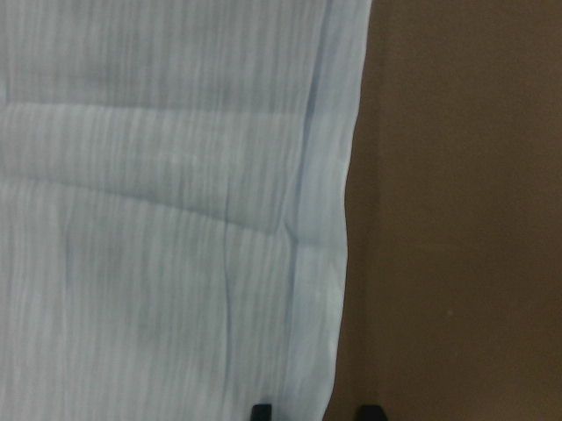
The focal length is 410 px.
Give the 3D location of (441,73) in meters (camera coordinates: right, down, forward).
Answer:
(0.054, -0.047, 0.139)

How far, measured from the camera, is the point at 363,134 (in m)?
0.141

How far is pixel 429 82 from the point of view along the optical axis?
0.139m

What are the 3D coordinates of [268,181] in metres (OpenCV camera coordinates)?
(-0.005, -0.010, 0.143)

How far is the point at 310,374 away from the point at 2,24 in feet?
0.550

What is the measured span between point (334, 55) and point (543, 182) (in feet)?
0.277

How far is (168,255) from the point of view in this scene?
0.147 meters

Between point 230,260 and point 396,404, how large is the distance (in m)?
0.080

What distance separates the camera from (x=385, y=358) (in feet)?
0.482

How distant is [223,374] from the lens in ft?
0.491

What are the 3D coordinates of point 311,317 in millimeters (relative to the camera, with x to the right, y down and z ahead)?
(10, 39, 146)

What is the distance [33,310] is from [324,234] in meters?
0.112

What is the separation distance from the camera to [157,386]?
0.496 feet

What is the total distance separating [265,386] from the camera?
0.489 ft

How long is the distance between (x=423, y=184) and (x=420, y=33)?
0.169ft

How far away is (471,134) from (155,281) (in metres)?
0.123

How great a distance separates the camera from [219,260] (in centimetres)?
14.6

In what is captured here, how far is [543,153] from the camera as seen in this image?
5.48 inches
